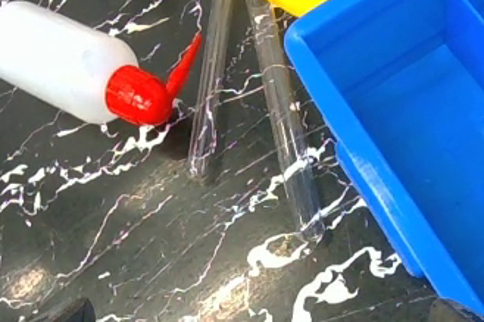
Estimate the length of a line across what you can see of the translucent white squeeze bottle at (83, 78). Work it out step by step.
True size ≈ 5.7 cm
Endpoints: (76, 115), (93, 30)
Apparent size = sqrt((93 - 76)^2 + (115 - 30)^2) = 87 px
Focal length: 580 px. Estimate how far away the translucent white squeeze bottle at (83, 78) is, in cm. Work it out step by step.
Depth = focal length * true size / apparent size = 580 * 5.7 / 87 = 38.0 cm
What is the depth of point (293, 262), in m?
0.342
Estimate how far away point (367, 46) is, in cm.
31.2
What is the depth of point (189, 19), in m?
0.417
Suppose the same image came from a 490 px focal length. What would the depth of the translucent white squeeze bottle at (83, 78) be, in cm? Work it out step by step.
Depth = focal length * true size / apparent size = 490 * 5.7 / 87 = 32.1 cm
